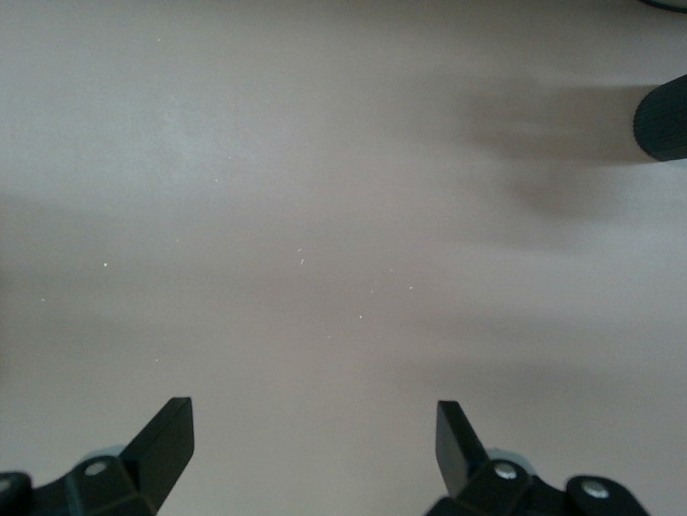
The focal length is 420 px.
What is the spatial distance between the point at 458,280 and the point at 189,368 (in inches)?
15.33

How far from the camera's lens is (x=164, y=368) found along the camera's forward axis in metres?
0.577

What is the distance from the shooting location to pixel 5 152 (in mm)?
546

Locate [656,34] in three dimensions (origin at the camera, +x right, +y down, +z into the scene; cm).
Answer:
(38.5, -27.9, 51.2)

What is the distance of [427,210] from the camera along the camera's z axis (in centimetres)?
54.4

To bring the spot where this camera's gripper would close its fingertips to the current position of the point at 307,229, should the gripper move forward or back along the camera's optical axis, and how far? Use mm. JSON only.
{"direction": "forward", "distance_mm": 386}

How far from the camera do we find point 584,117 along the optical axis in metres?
0.525

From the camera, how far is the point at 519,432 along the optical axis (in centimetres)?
57.7

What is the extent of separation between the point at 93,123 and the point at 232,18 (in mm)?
226

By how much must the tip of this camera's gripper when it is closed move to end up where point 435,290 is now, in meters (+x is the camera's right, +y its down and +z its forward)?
(0.130, -0.018, 0.392)

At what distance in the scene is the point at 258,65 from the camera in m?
0.527

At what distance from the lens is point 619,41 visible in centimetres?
51.4

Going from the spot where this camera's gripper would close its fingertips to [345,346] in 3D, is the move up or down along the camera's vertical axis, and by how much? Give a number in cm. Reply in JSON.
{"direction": "down", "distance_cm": 5.9}

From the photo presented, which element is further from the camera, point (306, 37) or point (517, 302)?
point (517, 302)

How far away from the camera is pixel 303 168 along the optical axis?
54.1 centimetres

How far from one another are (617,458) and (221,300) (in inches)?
23.40

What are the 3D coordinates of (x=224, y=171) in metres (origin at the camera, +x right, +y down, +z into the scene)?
(-0.159, -0.116, 0.544)

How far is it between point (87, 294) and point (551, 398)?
65.5 cm

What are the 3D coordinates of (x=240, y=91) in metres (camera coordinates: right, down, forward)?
(-0.135, -0.215, 0.531)

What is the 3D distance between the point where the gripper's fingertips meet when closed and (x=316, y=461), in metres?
0.483

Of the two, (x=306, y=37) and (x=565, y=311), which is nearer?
(x=306, y=37)

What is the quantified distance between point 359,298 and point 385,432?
19.6 centimetres

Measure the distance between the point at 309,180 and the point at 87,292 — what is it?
1.126ft

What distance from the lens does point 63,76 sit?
0.533m
